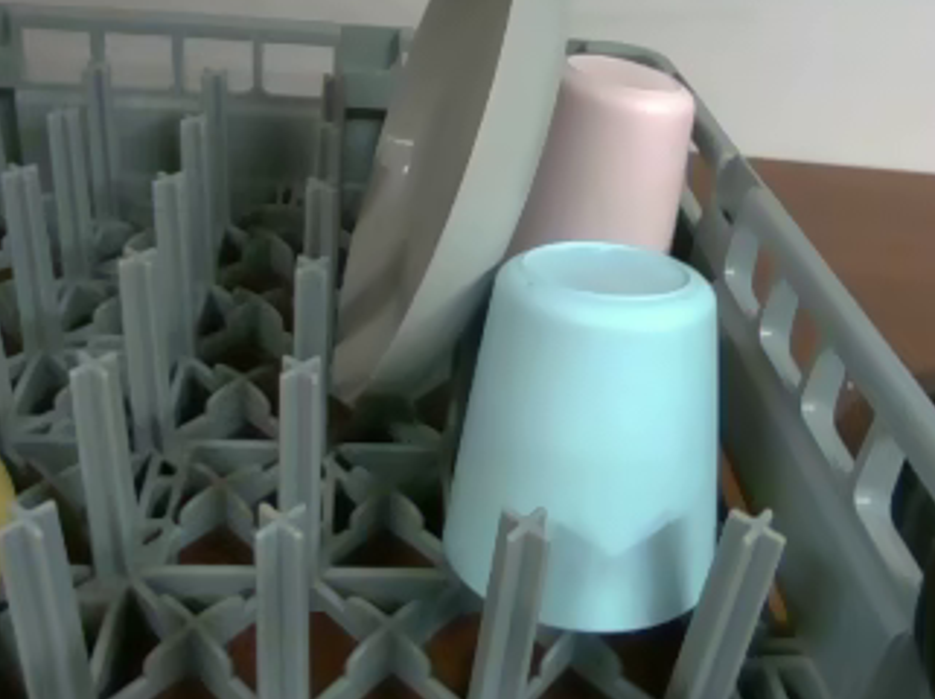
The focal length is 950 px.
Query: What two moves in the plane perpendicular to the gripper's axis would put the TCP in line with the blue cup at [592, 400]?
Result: Right by 3.2 cm / down by 6.1 cm.
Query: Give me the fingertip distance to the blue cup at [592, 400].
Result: About 13.8 cm.
